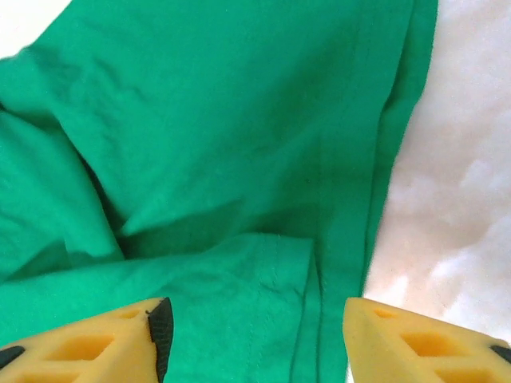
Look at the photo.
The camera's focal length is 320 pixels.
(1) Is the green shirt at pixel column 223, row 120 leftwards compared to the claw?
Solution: Yep.
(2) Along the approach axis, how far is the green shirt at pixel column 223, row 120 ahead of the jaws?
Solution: 0.093 m.
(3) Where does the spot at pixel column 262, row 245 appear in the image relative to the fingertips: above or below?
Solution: Above.
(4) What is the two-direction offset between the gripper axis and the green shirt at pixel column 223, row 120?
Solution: 0.016 m left, 0.037 m up.
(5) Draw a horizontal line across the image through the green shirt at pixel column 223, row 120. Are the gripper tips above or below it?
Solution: Below.
